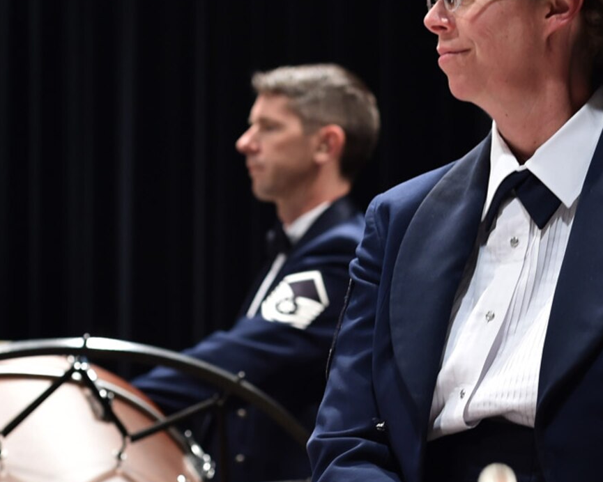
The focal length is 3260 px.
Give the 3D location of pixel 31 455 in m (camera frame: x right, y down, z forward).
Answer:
(-0.39, 0.31, 4.77)

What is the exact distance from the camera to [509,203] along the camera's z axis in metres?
3.34

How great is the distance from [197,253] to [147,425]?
4161 mm

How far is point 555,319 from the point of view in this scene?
10.1ft

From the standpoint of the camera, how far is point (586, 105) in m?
3.36

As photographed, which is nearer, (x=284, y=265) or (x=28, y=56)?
(x=284, y=265)

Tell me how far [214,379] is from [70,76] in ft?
15.2

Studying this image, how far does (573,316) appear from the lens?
3.05 meters

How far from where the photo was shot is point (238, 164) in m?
9.32

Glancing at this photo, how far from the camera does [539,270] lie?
10.6ft

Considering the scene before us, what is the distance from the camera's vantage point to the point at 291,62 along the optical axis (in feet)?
29.8

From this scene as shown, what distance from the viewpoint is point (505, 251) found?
3286mm

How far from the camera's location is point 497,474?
2252 mm

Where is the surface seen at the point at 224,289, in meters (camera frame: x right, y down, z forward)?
(-0.22, 0.14, 9.28)

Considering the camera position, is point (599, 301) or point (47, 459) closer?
point (599, 301)

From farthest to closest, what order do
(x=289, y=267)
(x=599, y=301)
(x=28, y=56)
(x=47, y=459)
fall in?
(x=28, y=56), (x=289, y=267), (x=47, y=459), (x=599, y=301)

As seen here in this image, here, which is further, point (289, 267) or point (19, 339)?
point (19, 339)

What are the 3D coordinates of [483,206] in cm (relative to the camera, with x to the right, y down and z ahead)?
(19, -4, 335)

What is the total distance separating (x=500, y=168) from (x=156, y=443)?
178cm

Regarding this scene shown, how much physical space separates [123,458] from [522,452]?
6.07ft

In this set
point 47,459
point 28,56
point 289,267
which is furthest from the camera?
point 28,56

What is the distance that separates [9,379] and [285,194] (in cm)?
219

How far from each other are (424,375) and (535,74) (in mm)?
374
